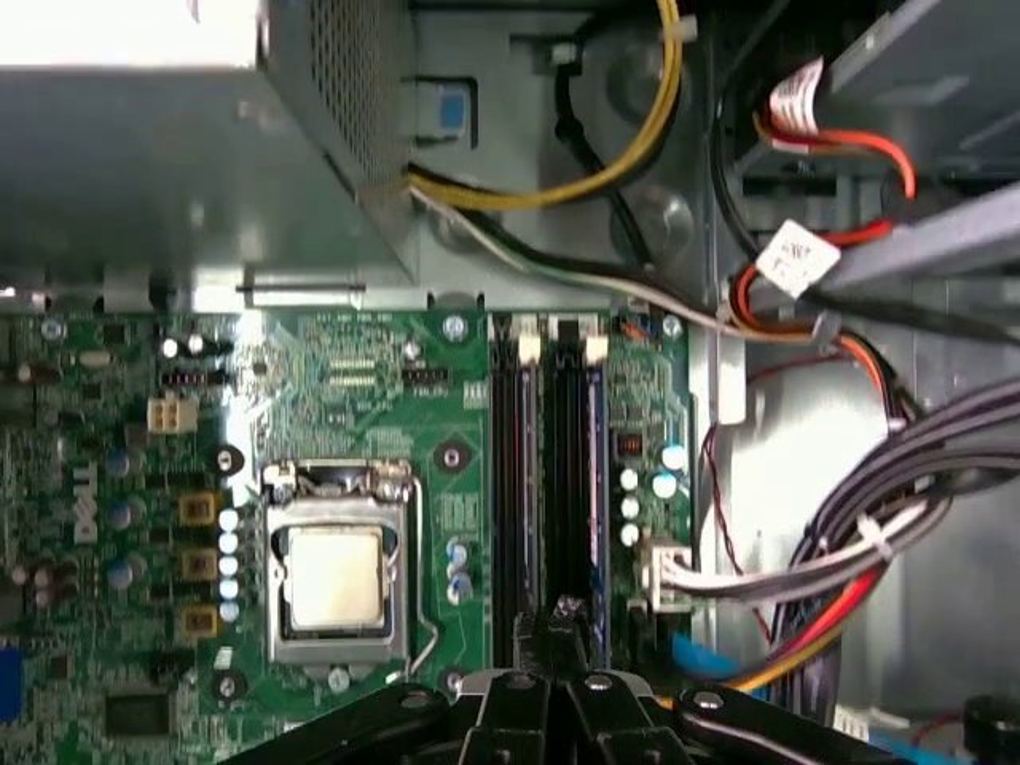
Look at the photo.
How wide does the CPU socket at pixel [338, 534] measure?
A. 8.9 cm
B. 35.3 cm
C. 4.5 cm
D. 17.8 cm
C
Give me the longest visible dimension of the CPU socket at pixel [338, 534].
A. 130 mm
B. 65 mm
B
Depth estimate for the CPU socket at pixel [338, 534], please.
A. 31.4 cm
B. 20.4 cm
B
